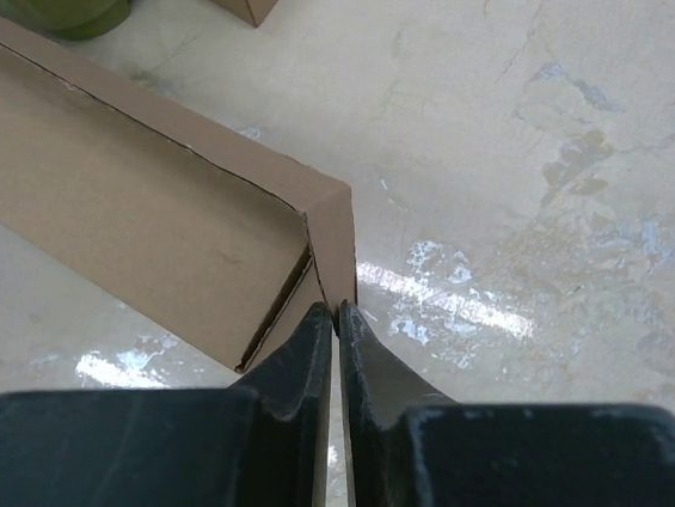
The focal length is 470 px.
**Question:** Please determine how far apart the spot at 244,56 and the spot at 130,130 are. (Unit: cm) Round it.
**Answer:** 23

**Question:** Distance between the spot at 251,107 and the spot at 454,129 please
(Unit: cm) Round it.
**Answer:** 16

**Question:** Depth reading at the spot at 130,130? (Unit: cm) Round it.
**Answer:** 18

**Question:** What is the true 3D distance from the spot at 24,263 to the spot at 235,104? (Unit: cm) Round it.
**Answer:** 20

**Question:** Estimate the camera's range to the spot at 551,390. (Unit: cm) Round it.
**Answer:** 33

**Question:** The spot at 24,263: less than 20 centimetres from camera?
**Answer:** no

